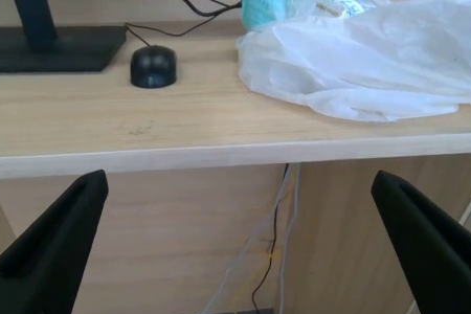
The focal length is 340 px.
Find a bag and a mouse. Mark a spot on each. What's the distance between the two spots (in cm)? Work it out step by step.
Bag: pixel (411, 59), depth ~ 27.1 cm
Mouse: pixel (153, 58), depth ~ 36.5 cm
Difference in the image plane ~ 23.1 cm
Depth difference = 36.5 - 27.1 = 9.4 cm
Straight-line distance = sqrt(difference in the image plane**2 + depth difference**2) = sqrt(23.1**2 + 9.4**2) = 24.9 cm
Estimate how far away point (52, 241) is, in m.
0.091
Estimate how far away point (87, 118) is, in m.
0.313
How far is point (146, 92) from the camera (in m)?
0.361
